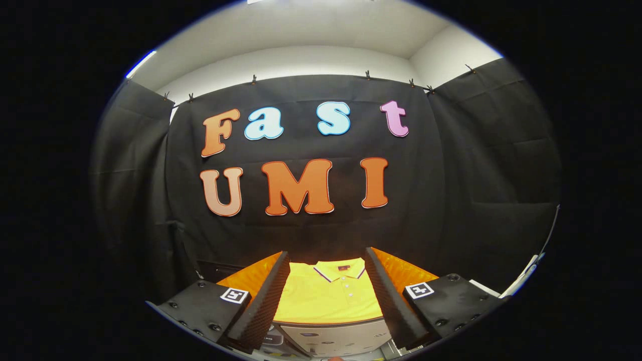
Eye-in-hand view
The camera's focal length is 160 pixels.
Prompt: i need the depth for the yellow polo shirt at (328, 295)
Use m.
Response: Roughly 0.353 m.

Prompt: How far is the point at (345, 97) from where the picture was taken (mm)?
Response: Roughly 932 mm.

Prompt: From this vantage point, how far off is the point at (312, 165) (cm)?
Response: Roughly 88.3 cm.

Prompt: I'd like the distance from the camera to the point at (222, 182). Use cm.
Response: Roughly 83.6 cm.

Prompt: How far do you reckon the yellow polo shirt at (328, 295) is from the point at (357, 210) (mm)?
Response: Roughly 619 mm.

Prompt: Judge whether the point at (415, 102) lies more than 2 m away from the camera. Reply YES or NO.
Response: NO.

